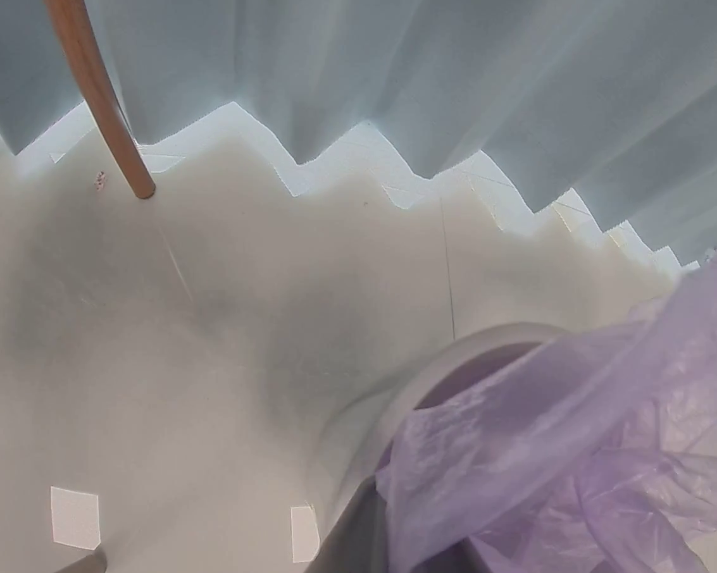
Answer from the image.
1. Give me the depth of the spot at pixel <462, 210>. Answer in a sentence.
In camera coordinates, the spot at pixel <462, 210> has a depth of 20.9 inches.
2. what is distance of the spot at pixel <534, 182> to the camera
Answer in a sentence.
Along the camera's viewing axis, the spot at pixel <534, 182> is 17.9 inches out.
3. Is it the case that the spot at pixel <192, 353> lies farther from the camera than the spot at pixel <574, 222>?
No
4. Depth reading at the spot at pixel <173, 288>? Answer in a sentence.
The spot at pixel <173, 288> has a depth from the camera of 13.8 inches.
